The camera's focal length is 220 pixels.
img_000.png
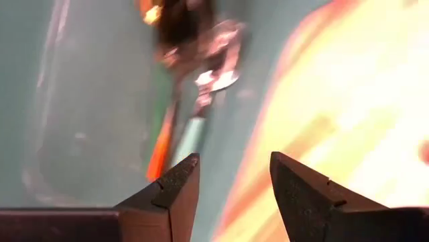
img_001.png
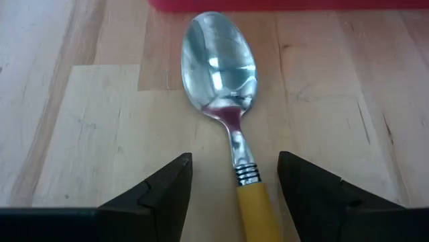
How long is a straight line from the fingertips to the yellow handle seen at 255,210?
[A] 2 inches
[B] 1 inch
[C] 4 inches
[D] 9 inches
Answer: B
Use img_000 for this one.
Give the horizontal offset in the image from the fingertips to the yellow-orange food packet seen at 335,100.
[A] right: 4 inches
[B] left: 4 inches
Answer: A
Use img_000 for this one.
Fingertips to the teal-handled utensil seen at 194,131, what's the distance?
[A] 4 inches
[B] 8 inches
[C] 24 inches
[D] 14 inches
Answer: A
